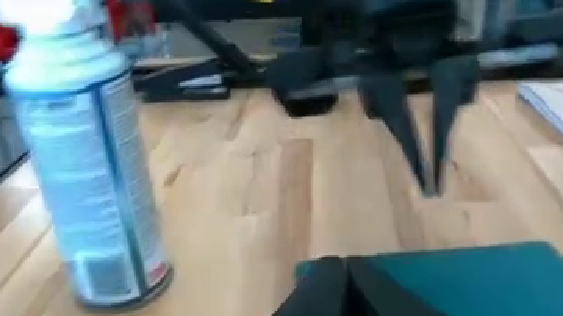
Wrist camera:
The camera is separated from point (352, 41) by 0.324 m.
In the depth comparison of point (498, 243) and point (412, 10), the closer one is point (412, 10).
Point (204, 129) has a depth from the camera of 0.642 m.
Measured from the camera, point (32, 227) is 0.453 m away.
